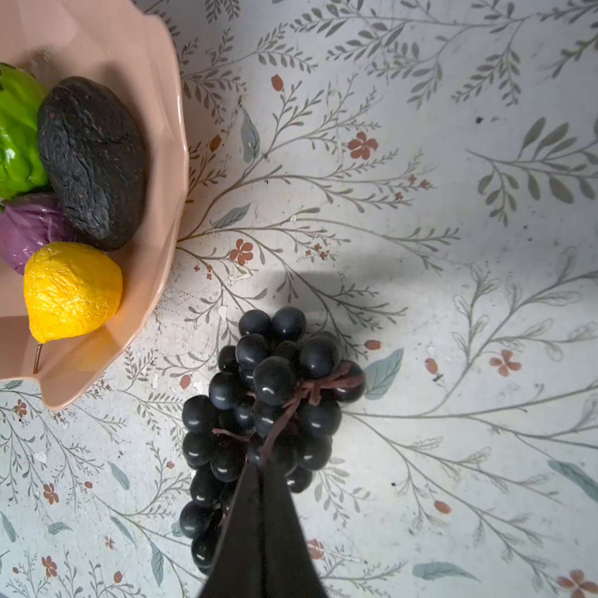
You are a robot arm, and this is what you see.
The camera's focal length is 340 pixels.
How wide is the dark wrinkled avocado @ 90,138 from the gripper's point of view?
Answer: About 2.2 in across.
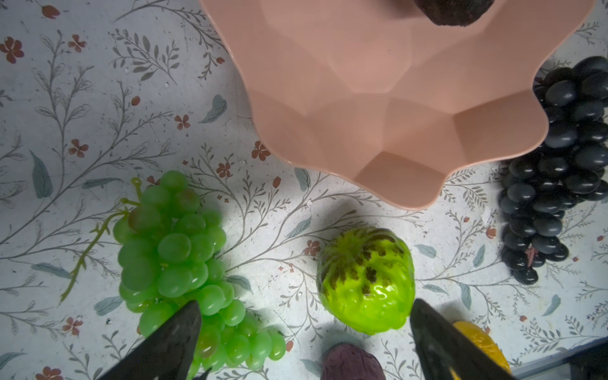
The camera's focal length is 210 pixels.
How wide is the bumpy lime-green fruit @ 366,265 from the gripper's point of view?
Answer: About 2.6 in across.
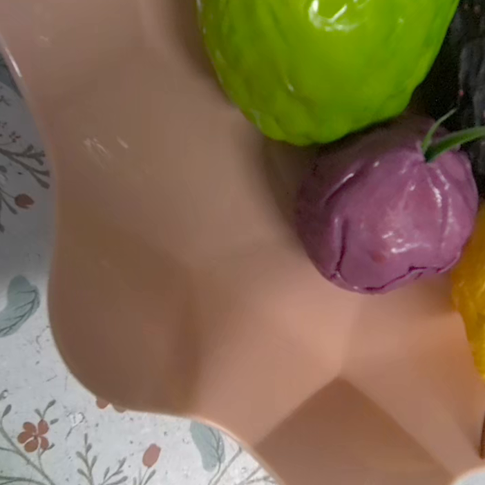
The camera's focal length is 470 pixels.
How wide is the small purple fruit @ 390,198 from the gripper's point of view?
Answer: About 2.1 in across.
